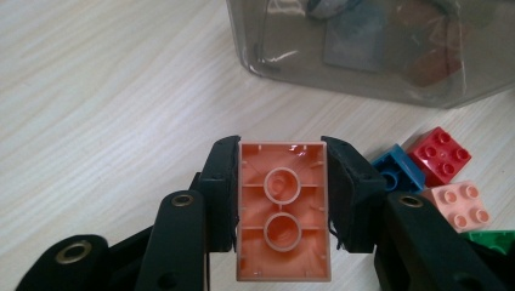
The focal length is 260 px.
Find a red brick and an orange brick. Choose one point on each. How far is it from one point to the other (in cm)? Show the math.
Red brick: pixel (439, 153), depth ≈ 18.9 cm
Orange brick: pixel (282, 210), depth ≈ 9.3 cm
Gap in the image plane ≈ 12.4 cm
Depth gap = 18.9 - 9.3 = 9.6 cm
Straight-line distance = sqrt(gap in the image plane^2 + depth gap^2) = sqrt(12.4^2 + 9.6^2) = 15.7 cm
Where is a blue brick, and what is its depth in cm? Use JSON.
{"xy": [399, 173], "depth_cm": 18.2}
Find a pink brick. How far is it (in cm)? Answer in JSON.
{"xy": [463, 204], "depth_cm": 17.9}
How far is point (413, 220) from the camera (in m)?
0.064
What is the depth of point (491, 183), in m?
0.204
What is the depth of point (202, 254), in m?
0.054
